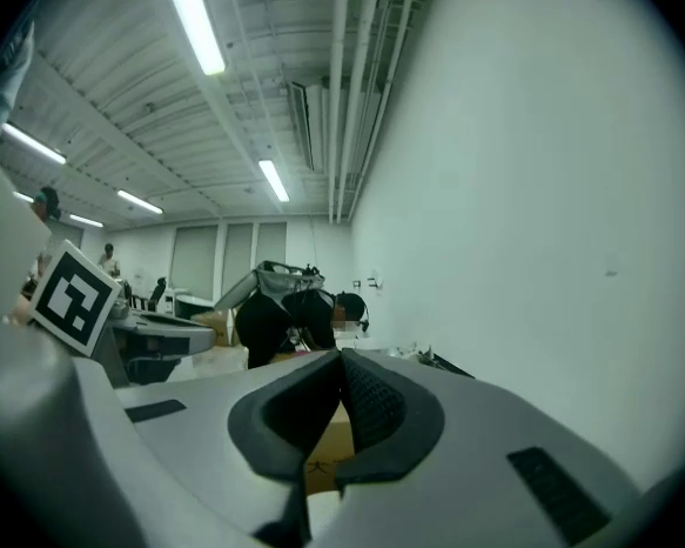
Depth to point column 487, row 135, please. Relative to the camera, point column 487, row 135 sits at a depth of 0.393 metres.
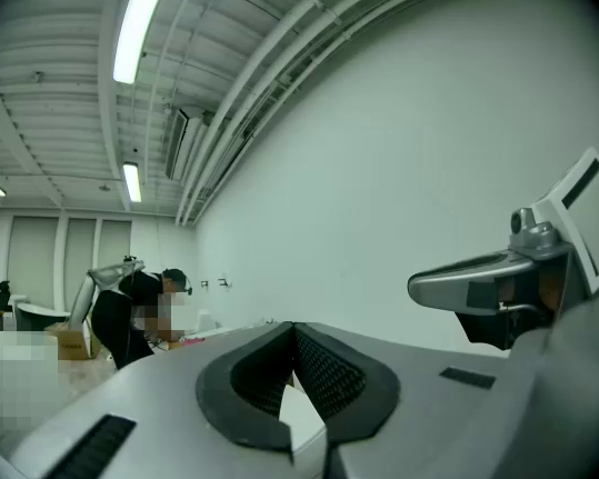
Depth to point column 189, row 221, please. Relative to the camera, point column 189, row 221 sits at a depth of 3.563 metres.
